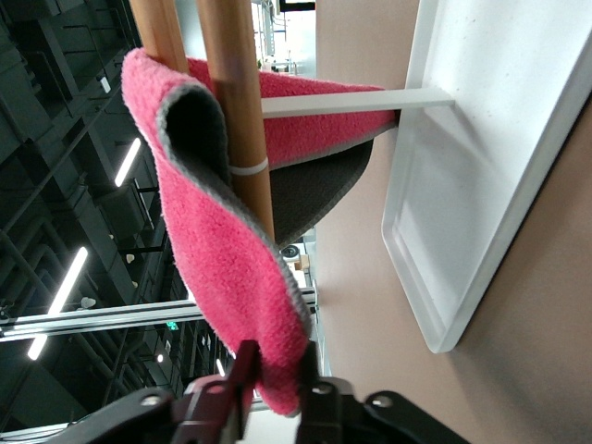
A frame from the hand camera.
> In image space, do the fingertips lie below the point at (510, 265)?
Yes.
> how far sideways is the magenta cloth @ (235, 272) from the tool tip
I'd say 1.4 centimeters to the left.
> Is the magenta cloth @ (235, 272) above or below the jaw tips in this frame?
In the frame, the magenta cloth @ (235, 272) is above the jaw tips.
